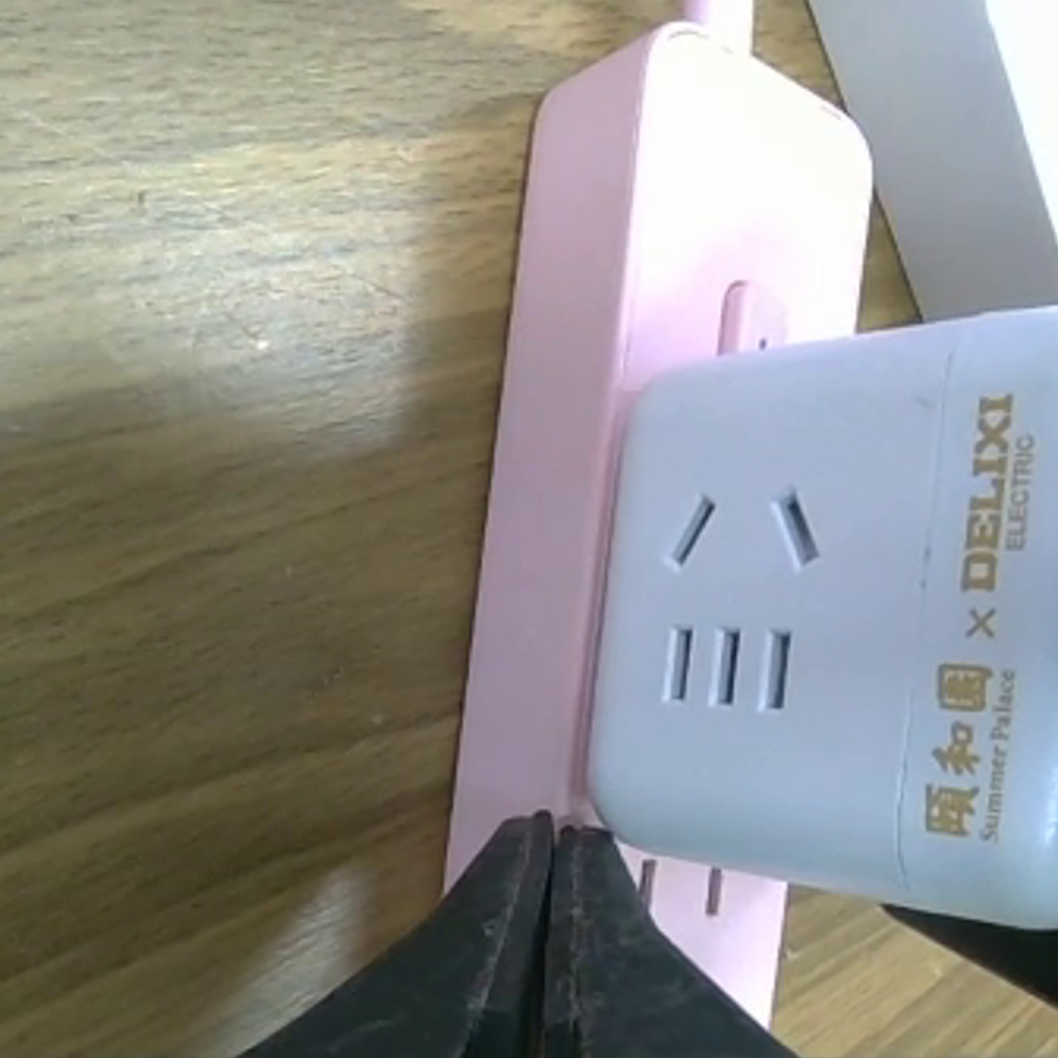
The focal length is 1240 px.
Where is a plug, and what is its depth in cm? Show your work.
Position in the image: (943, 606)
Edge pixels: (910, 905), (971, 319)
Span in the image = √((971 - 910)² + (905 - 319)²) = 589 px
Actual span ≈ 5.4 cm
Depth = focal length · actual span / span in the image = 1240 · 5.4 / 589 = 11.4 cm
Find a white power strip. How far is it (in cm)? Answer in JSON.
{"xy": [996, 61], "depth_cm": 18.7}
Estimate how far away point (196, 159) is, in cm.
14.0
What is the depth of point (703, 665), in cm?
12.8
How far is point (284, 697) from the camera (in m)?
0.15
